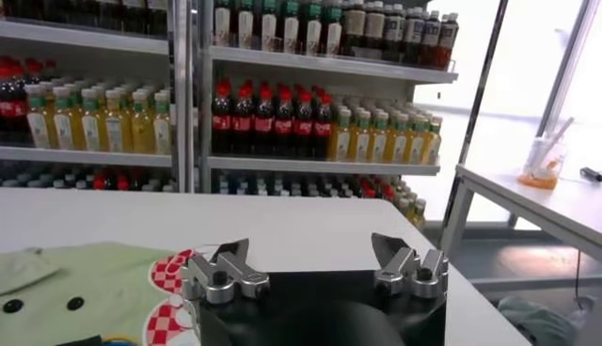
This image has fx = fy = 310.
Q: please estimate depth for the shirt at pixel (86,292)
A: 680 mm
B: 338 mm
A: B
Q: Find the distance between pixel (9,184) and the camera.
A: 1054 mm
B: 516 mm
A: A
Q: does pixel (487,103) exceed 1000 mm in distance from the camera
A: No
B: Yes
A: B
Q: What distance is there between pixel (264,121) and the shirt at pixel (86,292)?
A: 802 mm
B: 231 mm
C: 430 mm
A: A
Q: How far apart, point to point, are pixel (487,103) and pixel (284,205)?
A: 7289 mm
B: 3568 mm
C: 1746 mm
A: C
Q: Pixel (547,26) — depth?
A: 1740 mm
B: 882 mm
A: A
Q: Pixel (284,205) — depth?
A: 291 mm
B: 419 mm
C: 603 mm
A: C
